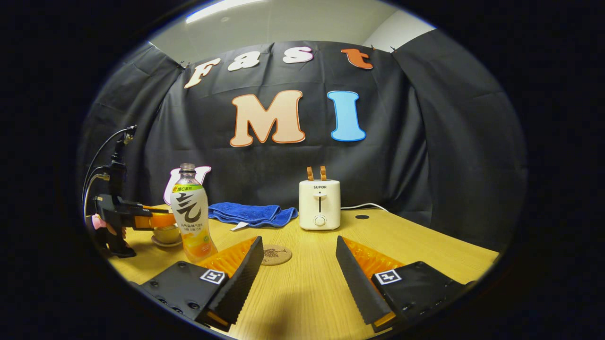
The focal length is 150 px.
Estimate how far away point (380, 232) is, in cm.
40.1
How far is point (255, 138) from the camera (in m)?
0.73
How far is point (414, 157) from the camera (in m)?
0.66
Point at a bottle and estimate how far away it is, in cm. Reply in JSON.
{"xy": [187, 196], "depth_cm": 18.4}
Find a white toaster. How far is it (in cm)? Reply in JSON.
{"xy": [318, 191], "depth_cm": 46.0}
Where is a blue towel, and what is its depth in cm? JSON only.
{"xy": [232, 213], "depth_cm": 55.3}
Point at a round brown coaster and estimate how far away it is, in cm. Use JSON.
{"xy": [278, 254], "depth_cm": 30.1}
